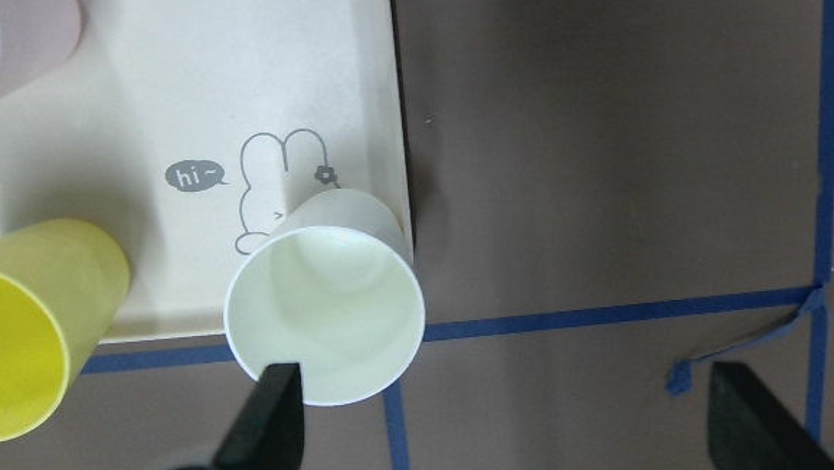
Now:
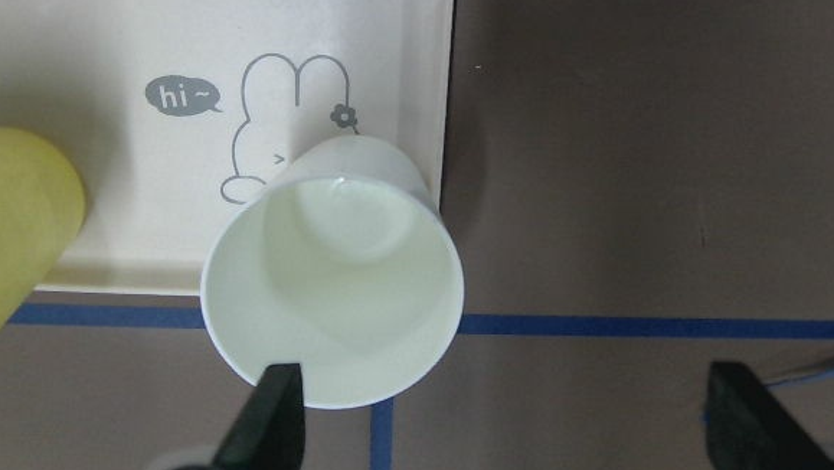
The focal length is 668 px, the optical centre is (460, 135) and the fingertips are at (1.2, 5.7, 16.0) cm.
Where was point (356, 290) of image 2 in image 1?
[352, 313]
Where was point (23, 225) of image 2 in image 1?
[85, 293]
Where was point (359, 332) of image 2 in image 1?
[354, 345]
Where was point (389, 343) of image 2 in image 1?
[377, 352]
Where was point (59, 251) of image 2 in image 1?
[114, 310]
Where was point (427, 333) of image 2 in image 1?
[404, 340]
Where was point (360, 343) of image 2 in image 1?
[355, 354]
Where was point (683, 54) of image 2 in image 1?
[594, 89]
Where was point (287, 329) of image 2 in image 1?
[297, 348]
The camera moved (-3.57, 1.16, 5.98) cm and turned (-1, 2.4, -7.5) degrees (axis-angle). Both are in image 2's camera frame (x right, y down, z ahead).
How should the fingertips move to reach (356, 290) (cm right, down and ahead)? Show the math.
In image 1: (352, 313)
Lens distortion: small
Corrected for the turn = (352, 313) rotated by (1, -2.4, 7.5) degrees = (302, 285)
Disparity in x = 302 − 356 = -54 px
Pixels from centre = 302 − 460 = -158 px
Depth = (focal length × move right − pixels from centre × move ahead) ÷ disparity = (668 × (-3.57) − (-158) × 5.98) ÷ (-54) = (-2384.76 − (-944.84)) ÷ (-54) = -1439.92 ÷ (-54) = 26.7 cm
Right of the camera = (x − centre x) × depth ÷ focal length = (356 − 460) × 26.7 ÷ 668 = -4.2 cm
Down from the camera = (y − centre y) × depth ÷ focal length = (290 − 135) × 26.7 ÷ 668 = 6.2 cm
Offset = (right, down, depth) − fingertips = (-4.2, 6.2, 26.7) − (1.2, 5.7, 16.0) = (-5.4, 0.5, 10.7) cm
Between the fingers? no
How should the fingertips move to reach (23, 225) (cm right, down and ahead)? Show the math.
In image 1: (85, 293)
Lens distortion: small
Corrected for the turn = (85, 293) rotated by (1, -2.4, 7.5) degrees = (31, 231)
Disparity in x = 31 − 23 = 8 px, too small to triangulate
Estimated depth ≈ 21.6 cm
Right of the camera = (x − centre x) × depth ÷ focal length = (23 − 460) × 21.6 ÷ 668 = -14.1 cm
Down from the camera = (y − centre y) × depth ÷ focal length = (225 − 135) × 21.6 ÷ 668 = 2.9 cm
Offset = (right, down, depth) − fingertips = (-14.1, 2.9, 21.6) − (1.2, 5.7, 16.0) = (-15.3, -2.8, 5.6) cm
Between the fingers? no
